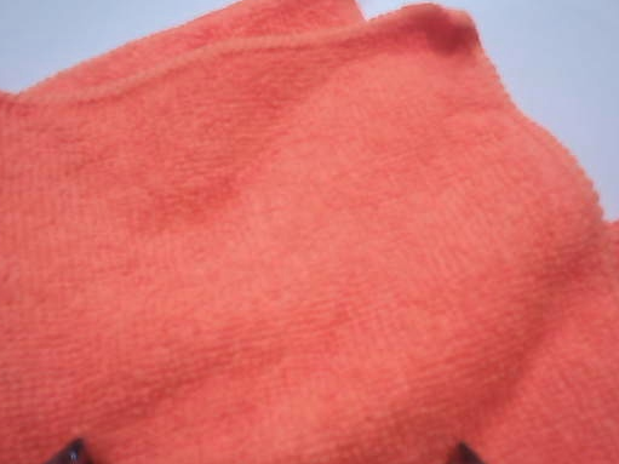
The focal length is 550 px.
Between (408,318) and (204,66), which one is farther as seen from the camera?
(204,66)

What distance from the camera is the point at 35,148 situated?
0.126 meters

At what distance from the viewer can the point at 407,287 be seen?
11.3 centimetres

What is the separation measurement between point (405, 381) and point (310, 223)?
0.133ft

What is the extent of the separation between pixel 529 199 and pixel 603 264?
0.072ft

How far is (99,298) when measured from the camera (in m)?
0.111

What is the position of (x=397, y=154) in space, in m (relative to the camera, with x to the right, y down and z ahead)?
(0.021, -0.019, 0.132)

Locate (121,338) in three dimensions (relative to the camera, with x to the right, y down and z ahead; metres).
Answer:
(-0.036, 0.020, 0.105)

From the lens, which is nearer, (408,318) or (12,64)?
(408,318)

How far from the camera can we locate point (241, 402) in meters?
0.102

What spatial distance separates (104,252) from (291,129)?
52 millimetres

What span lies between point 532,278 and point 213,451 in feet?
0.235

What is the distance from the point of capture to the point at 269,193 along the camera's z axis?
12.7 centimetres

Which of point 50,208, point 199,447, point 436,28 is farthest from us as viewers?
point 436,28

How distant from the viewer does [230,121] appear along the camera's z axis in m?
0.131

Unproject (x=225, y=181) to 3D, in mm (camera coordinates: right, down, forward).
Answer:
(-19, -12, 127)

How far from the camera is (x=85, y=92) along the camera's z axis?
0.135m

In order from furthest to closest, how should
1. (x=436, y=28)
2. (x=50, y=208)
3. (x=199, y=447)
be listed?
(x=436, y=28)
(x=50, y=208)
(x=199, y=447)

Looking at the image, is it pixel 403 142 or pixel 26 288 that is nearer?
pixel 26 288

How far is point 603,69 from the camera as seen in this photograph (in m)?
0.157

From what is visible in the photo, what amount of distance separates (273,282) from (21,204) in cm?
5.6

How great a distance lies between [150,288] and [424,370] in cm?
5.7

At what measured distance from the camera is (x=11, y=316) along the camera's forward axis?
0.349 ft
